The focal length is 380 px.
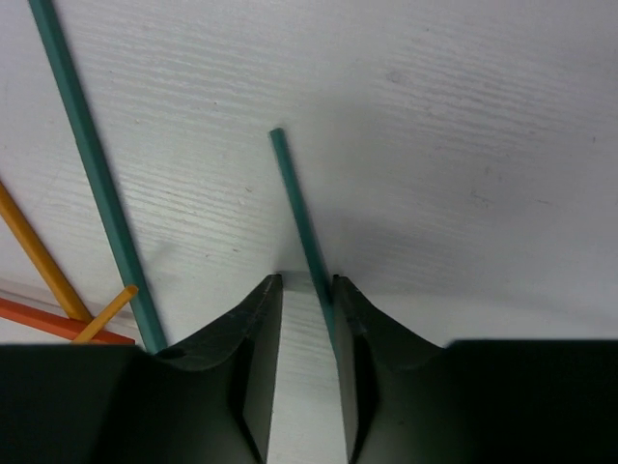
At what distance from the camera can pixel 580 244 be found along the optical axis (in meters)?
0.136

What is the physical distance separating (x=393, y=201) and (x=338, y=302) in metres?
0.041

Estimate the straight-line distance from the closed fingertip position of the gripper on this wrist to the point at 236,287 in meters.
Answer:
0.028

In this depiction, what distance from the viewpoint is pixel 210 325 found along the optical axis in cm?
9.3

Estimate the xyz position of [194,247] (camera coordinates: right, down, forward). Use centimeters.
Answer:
(-4.3, 0.7, 14.6)

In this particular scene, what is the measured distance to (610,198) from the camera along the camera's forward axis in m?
0.128

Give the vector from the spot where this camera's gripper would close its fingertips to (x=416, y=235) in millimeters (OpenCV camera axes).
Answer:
(40, -19, -11)

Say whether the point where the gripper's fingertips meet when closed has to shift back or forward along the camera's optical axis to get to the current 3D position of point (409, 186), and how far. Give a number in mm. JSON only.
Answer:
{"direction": "back", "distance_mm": 19}

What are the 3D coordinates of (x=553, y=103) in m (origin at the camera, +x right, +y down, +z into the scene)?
(0.076, -0.039, 0.116)

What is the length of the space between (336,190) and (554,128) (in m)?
0.072

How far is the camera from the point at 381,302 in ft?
0.500

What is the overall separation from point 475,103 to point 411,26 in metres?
0.031

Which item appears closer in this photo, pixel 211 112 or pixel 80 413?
pixel 80 413

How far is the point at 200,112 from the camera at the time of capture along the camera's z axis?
123 millimetres

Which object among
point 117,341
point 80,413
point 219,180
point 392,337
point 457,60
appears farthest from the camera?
point 117,341

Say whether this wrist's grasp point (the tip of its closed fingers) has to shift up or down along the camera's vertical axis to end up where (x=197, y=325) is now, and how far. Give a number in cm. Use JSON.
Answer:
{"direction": "down", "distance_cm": 2.0}

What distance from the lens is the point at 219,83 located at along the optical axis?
0.390ft

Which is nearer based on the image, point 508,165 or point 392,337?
point 392,337

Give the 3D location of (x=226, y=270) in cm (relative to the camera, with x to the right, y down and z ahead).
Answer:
(-3.1, 1.6, 15.0)

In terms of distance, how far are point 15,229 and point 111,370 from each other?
145 millimetres

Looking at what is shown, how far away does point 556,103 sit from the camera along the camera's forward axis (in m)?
0.116

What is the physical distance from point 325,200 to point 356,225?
1.5 centimetres

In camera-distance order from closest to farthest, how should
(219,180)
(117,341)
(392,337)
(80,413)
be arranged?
(80,413) < (392,337) < (219,180) < (117,341)

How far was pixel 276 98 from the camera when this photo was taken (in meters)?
0.120

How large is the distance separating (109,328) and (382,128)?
0.142m

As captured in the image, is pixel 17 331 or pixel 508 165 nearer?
pixel 508 165

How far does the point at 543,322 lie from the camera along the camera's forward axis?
152mm
